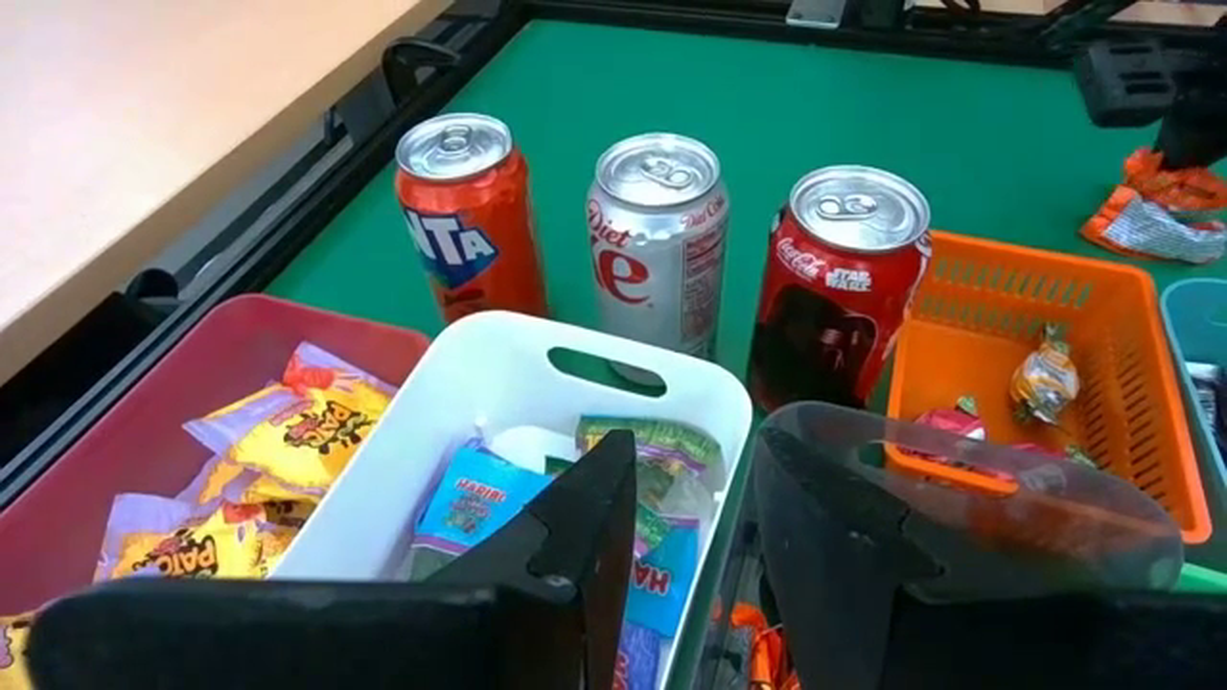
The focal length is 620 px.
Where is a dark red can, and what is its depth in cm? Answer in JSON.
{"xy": [850, 252], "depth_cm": 23.5}
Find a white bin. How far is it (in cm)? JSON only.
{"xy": [487, 382], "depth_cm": 29.6}
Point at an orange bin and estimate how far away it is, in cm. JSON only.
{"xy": [999, 288], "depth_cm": 33.7}
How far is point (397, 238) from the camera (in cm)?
44.4
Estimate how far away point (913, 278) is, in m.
0.244
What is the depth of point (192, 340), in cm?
29.9
